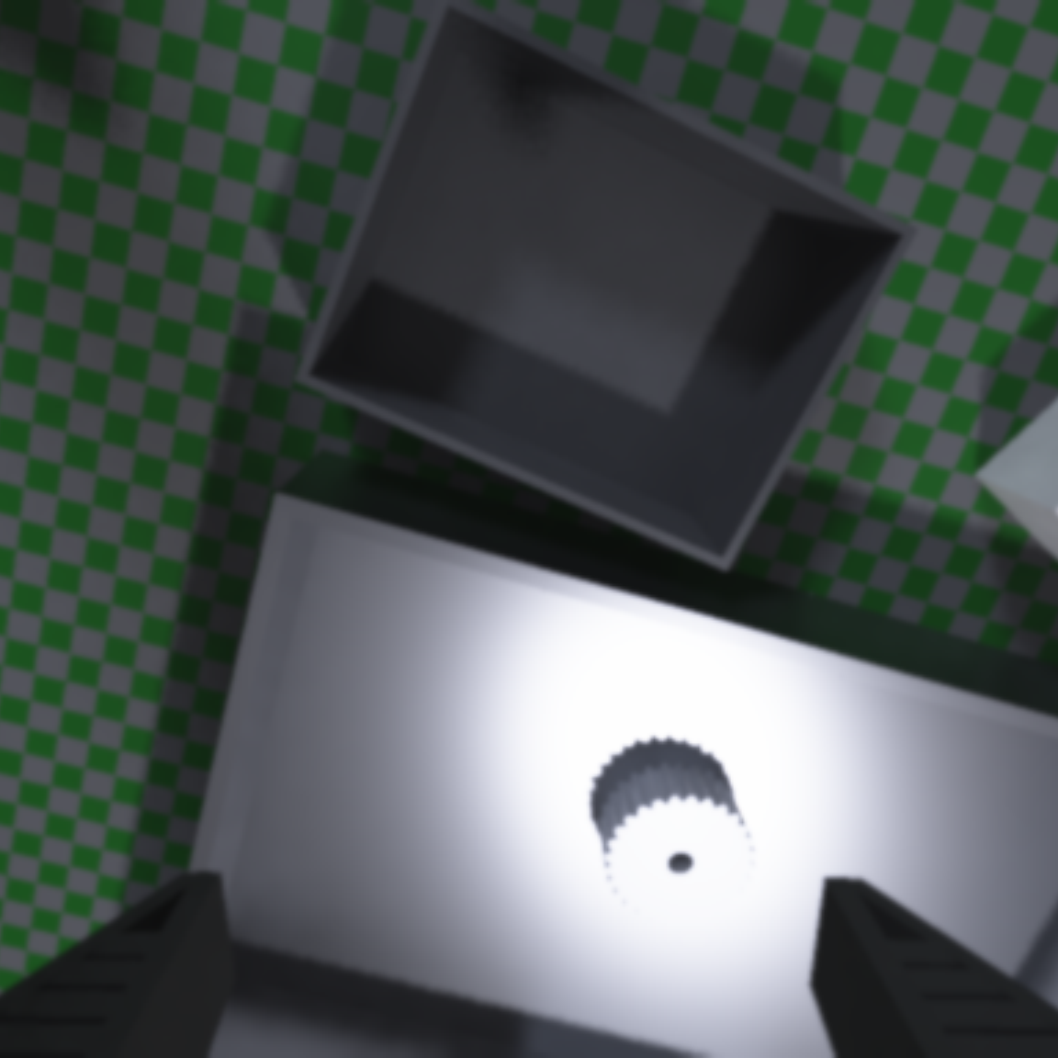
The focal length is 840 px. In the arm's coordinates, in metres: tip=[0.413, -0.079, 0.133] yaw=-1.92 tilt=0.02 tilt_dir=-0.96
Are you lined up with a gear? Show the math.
Gear: at (668, 825)
Where the gripper would land: (515, 569)
Error right in the image ~ 0.043 m
Error up in the image ~ -0.073 m
Image right, in the arm's axes = (cos(yaw), sin(yaw)) = (cos(-1.92), sin(-1.92)) = (-0.342, -0.940)
Image up, in the arm's axes = (-sin(yaw), cos(yaw)) = (0.940, -0.342)
Move = error right * image right + error up * image up = 0.043 * (-0.342, -0.940) + (-0.073) * (0.940, -0.342) = (-0.083, -0.015) m
Target = tip + move = (0.413, -0.079) + (-0.083, -0.015) = (0.330, -0.094) m
Distance to move = sqrt((-0.083)**2 + (-0.015)**2) = 0.084 m
Lined up (within 0.02 m)? 0.084 >= 0.02, so no
